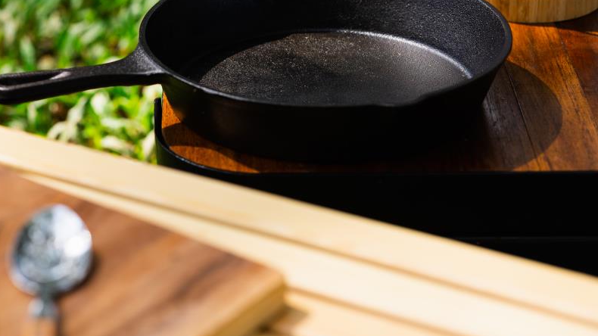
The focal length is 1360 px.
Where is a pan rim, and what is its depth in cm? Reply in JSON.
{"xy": [320, 107], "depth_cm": 85.8}
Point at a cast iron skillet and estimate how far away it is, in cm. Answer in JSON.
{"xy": [303, 60], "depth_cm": 102.7}
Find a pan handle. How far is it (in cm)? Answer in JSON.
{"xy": [74, 79], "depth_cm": 89.4}
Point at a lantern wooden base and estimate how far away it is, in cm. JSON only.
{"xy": [535, 2], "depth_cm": 106.0}
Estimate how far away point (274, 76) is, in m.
1.008
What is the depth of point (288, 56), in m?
1.034
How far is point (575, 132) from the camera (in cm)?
92.6
